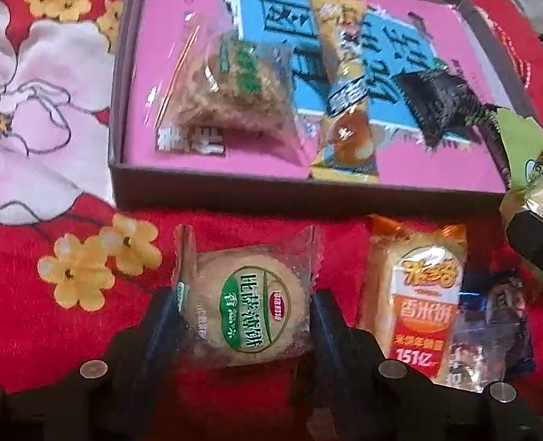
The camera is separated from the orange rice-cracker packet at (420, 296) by 14.8 cm.
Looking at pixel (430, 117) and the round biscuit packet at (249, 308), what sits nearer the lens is the round biscuit packet at (249, 308).
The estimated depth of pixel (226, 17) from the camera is 20.1 cm.
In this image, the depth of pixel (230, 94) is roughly 14.7 cm.
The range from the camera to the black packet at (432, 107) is 21.2 cm.
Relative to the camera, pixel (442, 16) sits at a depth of 29.4 cm.
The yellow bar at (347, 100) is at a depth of 16.5 cm.
